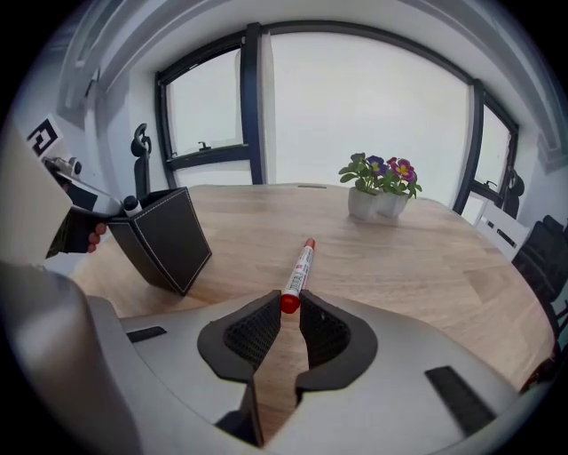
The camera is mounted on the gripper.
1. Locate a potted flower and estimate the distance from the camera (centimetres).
x=377, y=190, 24.7cm
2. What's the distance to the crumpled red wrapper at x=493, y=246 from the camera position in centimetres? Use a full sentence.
I can't see the crumpled red wrapper here.
